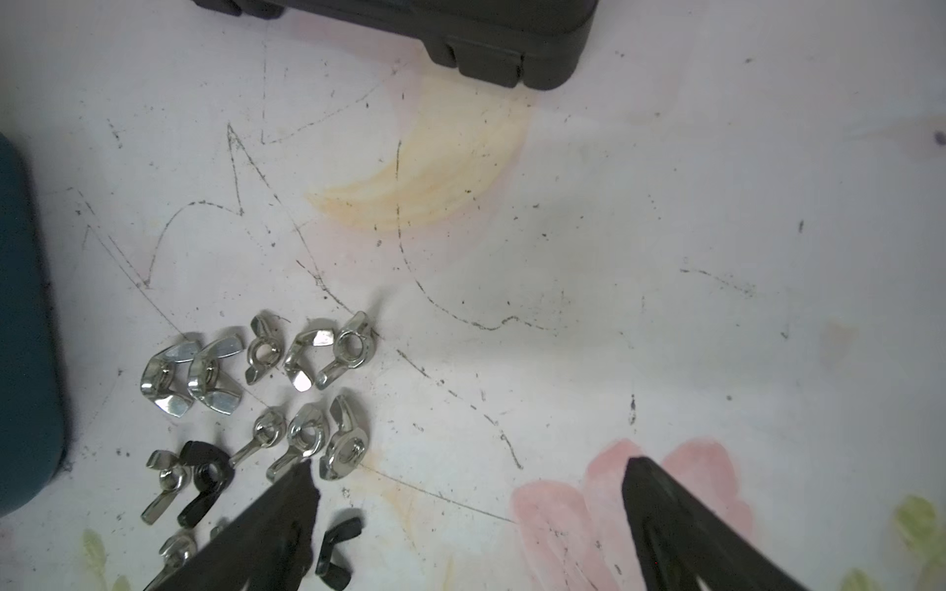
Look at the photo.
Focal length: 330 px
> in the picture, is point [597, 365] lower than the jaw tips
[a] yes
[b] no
b
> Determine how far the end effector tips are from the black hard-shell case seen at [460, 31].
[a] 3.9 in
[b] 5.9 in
b
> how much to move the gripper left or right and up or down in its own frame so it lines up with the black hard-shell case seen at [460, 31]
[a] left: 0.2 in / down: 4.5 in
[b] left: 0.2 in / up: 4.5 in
b
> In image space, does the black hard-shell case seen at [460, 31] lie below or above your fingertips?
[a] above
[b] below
a
